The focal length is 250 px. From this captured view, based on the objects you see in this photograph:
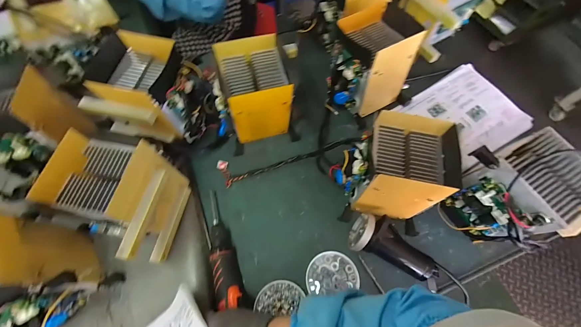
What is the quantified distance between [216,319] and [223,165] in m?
0.30

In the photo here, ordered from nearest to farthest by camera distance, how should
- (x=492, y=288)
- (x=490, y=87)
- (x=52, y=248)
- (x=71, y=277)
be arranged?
1. (x=71, y=277)
2. (x=52, y=248)
3. (x=490, y=87)
4. (x=492, y=288)

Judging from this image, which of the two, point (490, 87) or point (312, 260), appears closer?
point (312, 260)

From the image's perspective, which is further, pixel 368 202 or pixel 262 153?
pixel 262 153

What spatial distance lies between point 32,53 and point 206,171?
0.45 meters

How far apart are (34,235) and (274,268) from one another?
0.39 m

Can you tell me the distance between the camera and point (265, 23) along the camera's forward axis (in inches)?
46.09

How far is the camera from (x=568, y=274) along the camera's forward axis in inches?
48.57

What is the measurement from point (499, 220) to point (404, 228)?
0.16 meters

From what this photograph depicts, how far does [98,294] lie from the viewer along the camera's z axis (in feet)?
1.50

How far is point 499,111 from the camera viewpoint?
65.3 cm

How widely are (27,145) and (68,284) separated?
9.96 inches

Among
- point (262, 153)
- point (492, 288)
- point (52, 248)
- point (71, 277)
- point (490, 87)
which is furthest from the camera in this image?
point (492, 288)

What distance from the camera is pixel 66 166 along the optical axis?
39.4cm

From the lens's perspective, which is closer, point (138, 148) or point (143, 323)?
point (138, 148)

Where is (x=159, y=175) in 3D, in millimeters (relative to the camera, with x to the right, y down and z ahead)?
(-220, 21, 422)

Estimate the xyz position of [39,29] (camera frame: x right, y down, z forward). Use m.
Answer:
(-0.545, -0.291, 0.546)

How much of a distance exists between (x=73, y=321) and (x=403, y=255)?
600mm

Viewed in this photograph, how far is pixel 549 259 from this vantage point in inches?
49.07

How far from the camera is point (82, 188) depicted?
394mm

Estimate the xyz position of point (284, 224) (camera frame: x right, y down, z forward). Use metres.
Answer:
(-0.014, 0.127, 0.525)

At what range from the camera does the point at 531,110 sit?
1853mm

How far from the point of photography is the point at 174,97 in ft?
1.61
